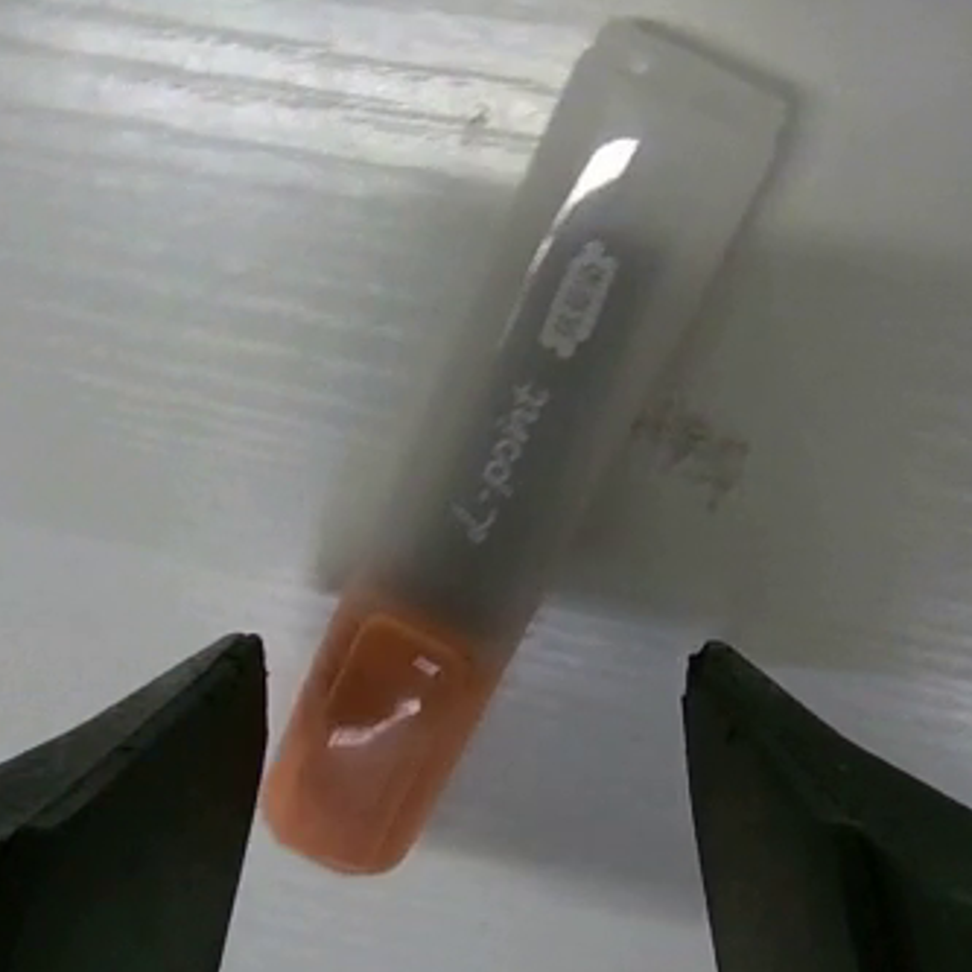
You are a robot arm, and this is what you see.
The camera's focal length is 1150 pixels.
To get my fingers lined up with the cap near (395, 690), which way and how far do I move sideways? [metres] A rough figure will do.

0.01 meters left

